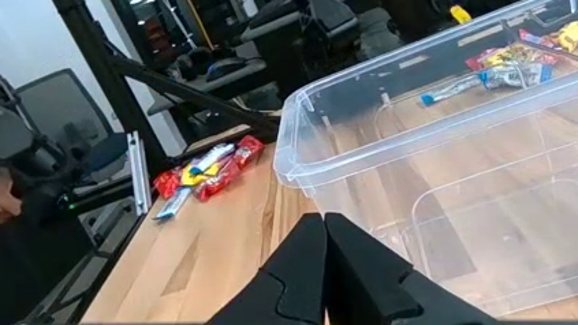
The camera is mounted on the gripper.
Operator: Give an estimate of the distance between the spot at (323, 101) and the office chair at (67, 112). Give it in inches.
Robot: 127.2 in
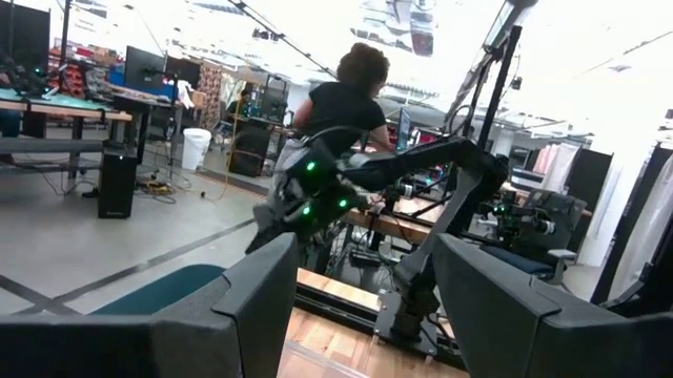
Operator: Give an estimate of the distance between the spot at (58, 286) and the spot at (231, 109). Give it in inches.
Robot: 150.6 in
